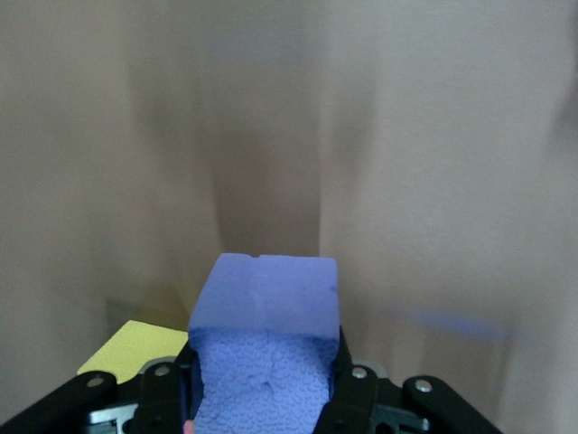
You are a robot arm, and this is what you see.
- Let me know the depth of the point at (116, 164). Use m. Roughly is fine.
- The point at (116, 164) sits about 0.24 metres away.
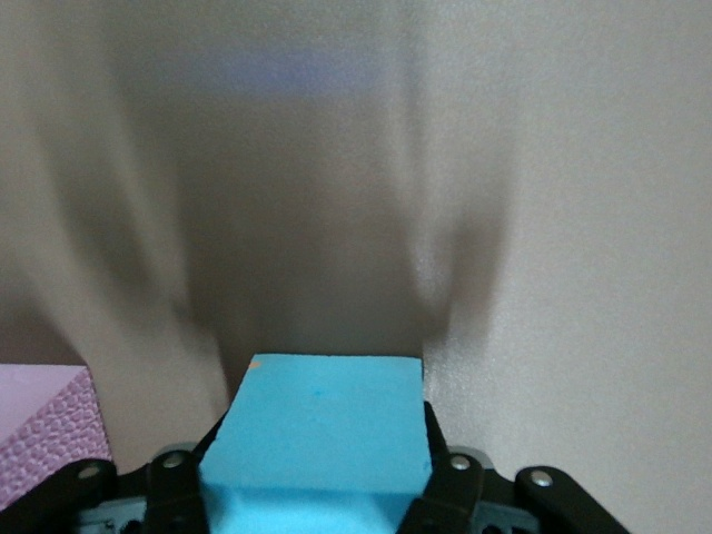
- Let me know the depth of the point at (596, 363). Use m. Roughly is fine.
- The point at (596, 363) sits about 0.15 metres away.
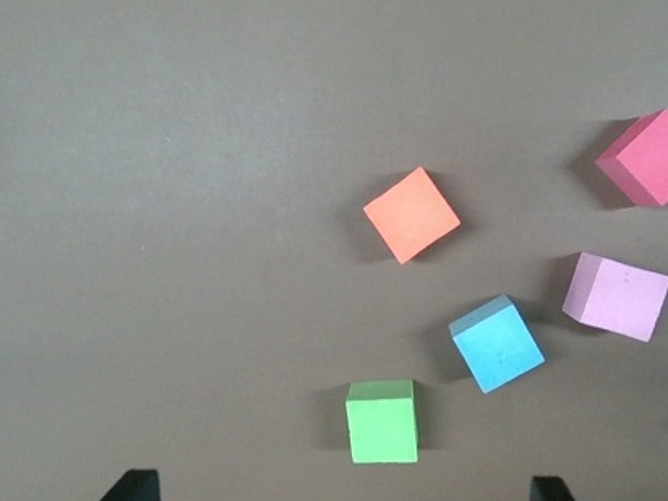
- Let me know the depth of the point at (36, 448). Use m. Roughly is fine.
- The point at (36, 448) sits about 0.66 metres away.
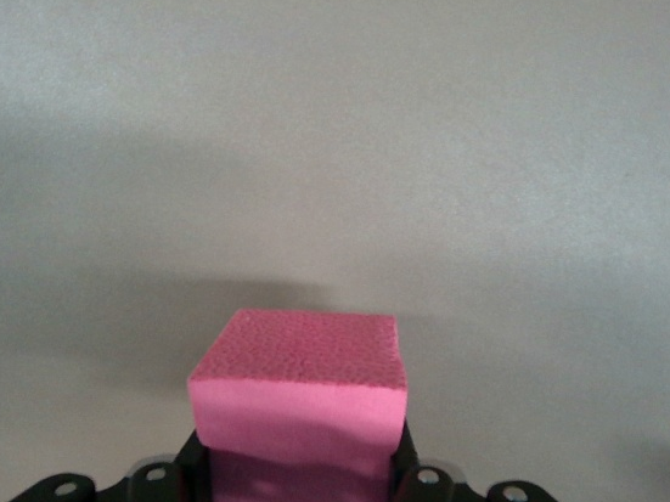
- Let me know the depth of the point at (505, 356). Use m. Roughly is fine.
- The point at (505, 356) sits about 0.24 metres away.
